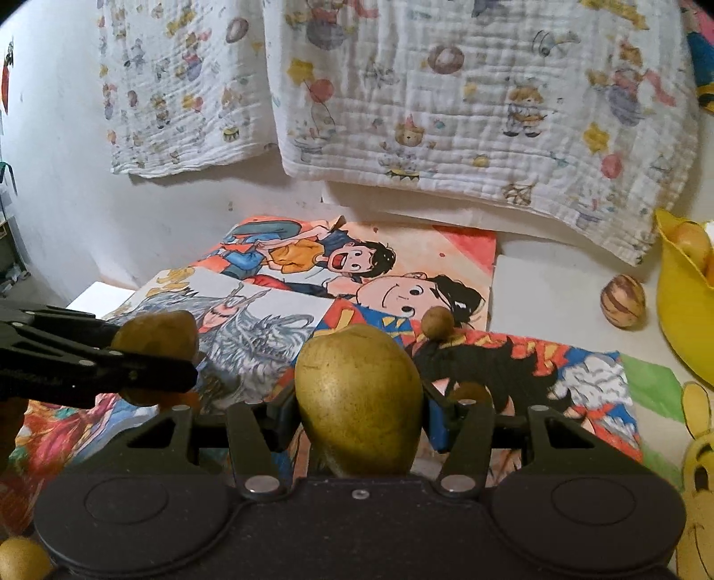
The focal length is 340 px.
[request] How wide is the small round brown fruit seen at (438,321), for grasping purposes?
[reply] About 2.8 cm.
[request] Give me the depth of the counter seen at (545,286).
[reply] About 31.4 cm.
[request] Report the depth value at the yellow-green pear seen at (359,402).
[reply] About 10.5 cm.
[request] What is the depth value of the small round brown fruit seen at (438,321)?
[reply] About 25.5 cm.
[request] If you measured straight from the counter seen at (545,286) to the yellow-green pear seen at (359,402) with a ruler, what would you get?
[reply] About 29.0 cm.
